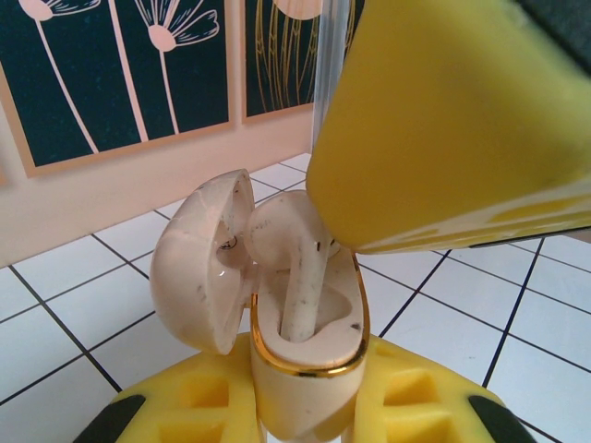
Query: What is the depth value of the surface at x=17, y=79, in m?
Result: Close to 0.391 m.
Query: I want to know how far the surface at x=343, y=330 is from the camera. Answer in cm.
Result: It's 6.7 cm away.
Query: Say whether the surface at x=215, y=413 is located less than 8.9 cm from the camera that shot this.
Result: Yep
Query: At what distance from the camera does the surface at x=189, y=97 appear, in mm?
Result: It's roughly 564 mm from the lens.
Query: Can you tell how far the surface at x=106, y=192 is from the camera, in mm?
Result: I'd estimate 512 mm.
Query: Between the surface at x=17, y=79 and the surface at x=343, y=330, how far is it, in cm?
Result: Close to 48.0 cm.
